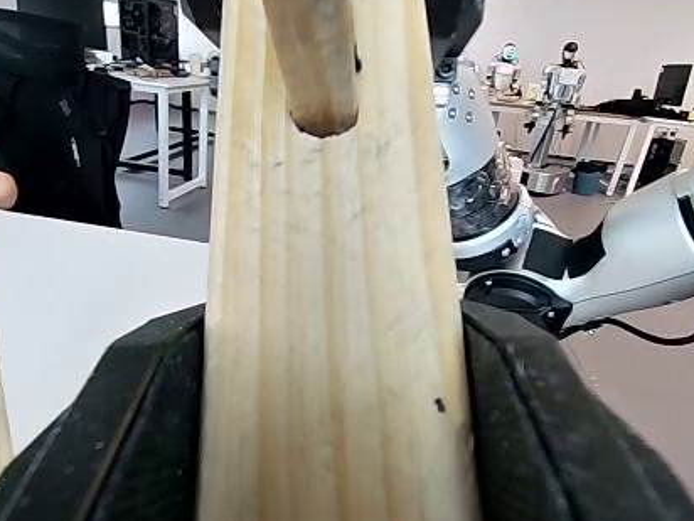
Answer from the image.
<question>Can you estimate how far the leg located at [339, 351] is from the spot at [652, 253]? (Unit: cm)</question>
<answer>31.9 centimetres</answer>
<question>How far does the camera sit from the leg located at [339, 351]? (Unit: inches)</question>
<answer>2.9 inches or so.</answer>
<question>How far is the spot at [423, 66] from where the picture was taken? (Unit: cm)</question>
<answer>I'd estimate 9.3 centimetres.</answer>
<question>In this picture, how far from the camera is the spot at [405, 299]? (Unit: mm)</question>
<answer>Close to 77 millimetres.</answer>
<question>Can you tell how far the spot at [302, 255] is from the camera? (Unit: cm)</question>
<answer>I'd say 8.0 centimetres.</answer>
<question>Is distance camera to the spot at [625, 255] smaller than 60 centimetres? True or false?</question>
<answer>True.</answer>
